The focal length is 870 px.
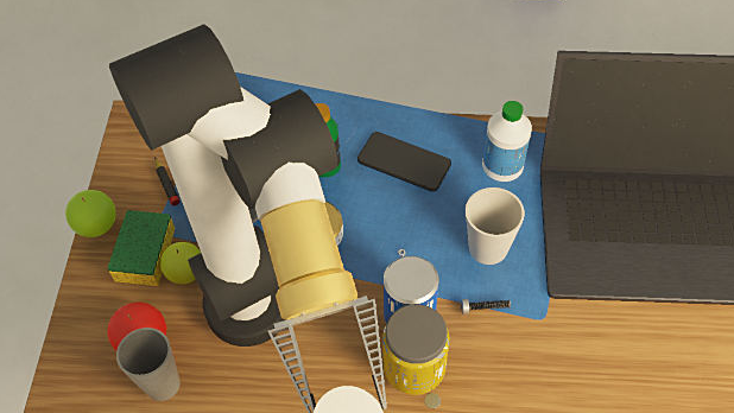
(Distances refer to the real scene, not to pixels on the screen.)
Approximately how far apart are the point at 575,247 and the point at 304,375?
22.56 inches

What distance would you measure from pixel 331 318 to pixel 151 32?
1.72 metres

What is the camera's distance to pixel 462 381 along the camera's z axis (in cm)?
119.1

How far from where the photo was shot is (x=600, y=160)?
1.35 metres

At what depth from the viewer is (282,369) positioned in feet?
3.96

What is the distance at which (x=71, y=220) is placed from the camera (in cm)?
129.1

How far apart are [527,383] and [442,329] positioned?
170 mm

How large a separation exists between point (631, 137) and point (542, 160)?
0.452 feet

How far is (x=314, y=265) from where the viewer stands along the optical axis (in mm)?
866

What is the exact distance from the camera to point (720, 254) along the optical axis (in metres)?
1.28

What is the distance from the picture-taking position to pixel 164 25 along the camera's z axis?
2.72 meters

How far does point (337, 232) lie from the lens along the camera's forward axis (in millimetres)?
1290

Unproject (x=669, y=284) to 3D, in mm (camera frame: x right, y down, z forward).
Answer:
(437, 113, 1252)

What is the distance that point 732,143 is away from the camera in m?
1.32

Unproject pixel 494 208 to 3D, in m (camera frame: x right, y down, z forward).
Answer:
(0.187, 0.003, 1.276)

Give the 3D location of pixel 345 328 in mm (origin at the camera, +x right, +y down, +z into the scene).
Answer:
(-31, 173, 1240)

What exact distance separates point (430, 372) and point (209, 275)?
0.31 metres
